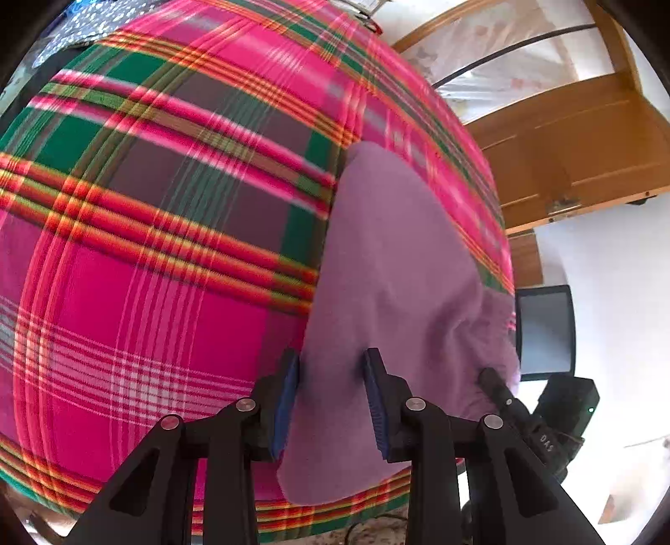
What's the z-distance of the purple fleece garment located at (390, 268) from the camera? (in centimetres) 17.2 cm
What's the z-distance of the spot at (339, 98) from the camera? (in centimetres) 19.4 cm
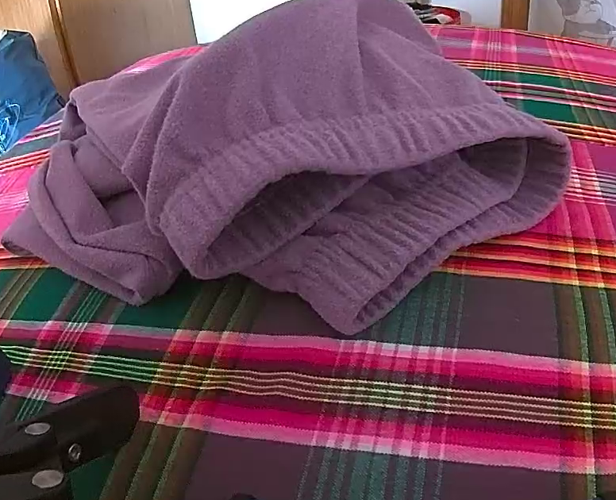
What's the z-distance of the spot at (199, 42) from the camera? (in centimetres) 155.7 cm
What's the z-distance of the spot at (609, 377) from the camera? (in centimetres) 12.7 cm
